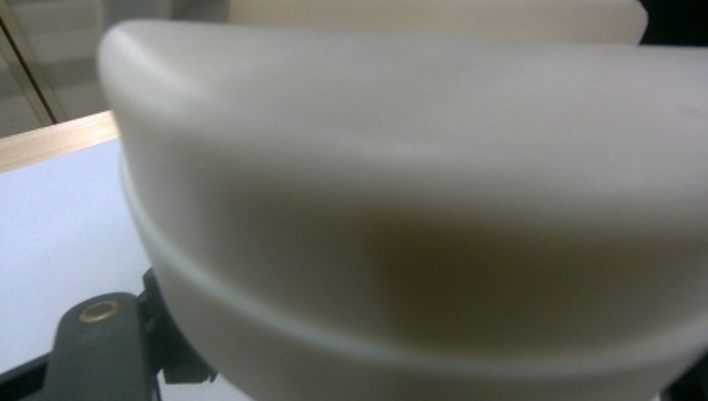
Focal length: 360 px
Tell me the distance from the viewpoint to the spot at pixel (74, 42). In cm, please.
Around 107.7 centimeters
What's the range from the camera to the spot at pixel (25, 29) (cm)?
Around 99.0 centimeters
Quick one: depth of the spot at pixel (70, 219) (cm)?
Around 18.0 centimeters
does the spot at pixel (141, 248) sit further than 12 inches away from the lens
No
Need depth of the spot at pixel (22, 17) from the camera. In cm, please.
Around 97.7 centimeters
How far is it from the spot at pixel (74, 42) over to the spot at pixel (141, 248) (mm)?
Around 1273 millimeters
